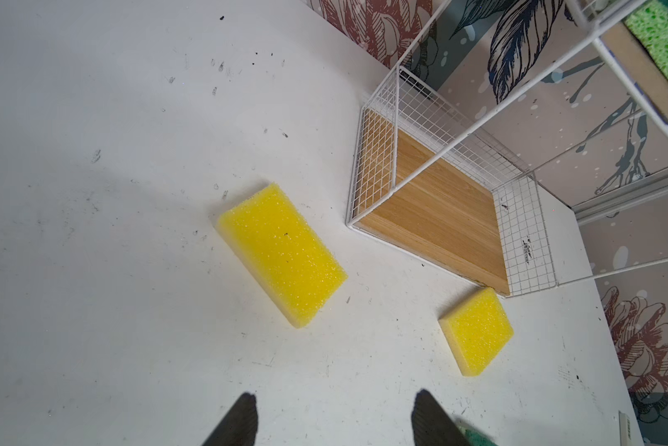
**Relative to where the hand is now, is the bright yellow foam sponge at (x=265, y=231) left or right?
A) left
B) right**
A

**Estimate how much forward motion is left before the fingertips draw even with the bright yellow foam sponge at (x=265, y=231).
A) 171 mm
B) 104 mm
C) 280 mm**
A

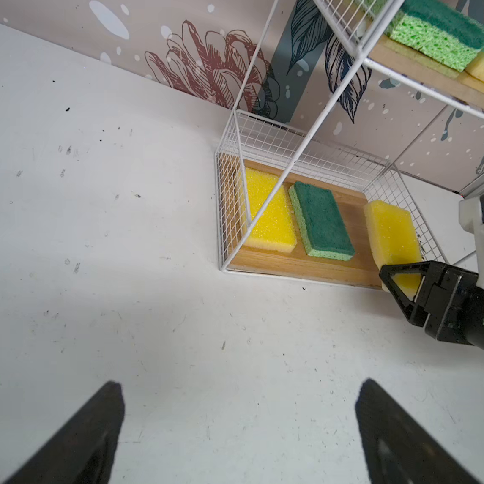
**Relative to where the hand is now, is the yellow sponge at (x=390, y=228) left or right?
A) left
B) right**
B

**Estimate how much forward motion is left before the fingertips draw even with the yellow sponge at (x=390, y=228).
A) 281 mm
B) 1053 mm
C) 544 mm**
A

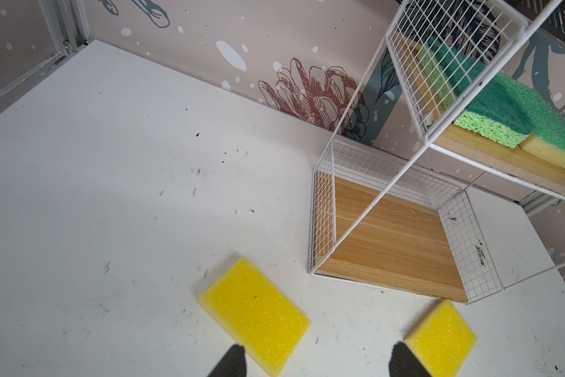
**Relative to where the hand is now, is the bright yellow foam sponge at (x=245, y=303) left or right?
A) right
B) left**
B

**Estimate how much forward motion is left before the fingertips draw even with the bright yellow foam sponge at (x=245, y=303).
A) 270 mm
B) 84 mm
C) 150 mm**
C

